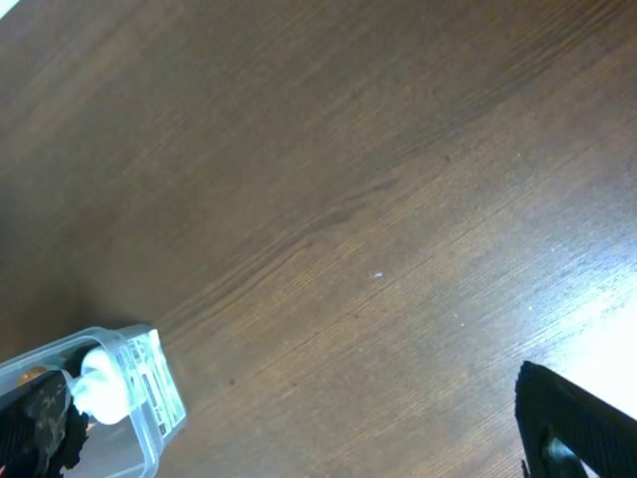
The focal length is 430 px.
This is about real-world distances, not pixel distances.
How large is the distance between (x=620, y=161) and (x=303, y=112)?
0.282 metres

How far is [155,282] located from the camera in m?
0.430

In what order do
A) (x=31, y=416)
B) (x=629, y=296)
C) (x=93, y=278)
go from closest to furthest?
(x=31, y=416), (x=629, y=296), (x=93, y=278)

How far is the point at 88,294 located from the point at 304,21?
0.359m

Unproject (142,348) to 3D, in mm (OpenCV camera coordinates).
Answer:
(-163, 101, 384)

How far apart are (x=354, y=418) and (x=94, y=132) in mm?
397

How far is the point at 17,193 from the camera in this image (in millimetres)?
448

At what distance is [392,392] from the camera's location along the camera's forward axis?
408 mm

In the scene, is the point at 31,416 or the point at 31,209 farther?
the point at 31,209

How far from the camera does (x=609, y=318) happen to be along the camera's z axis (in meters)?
0.393

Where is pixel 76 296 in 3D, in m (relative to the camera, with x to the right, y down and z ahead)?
(-0.261, 0.062, 0.439)

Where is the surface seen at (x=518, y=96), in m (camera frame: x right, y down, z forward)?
(0.178, -0.128, 0.404)

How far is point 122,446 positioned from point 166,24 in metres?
0.443

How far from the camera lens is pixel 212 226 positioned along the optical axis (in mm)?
426

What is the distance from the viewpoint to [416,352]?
1.334 ft

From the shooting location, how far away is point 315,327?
415mm

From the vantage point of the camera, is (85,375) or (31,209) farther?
(31,209)

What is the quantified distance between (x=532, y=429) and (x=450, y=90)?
376 mm

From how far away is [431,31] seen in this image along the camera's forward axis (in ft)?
1.352

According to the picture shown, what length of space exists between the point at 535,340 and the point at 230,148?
33.4 cm

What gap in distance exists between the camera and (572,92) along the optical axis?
1.313 ft

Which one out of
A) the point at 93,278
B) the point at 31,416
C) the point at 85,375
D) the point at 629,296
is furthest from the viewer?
the point at 93,278

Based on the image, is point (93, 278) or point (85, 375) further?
point (93, 278)
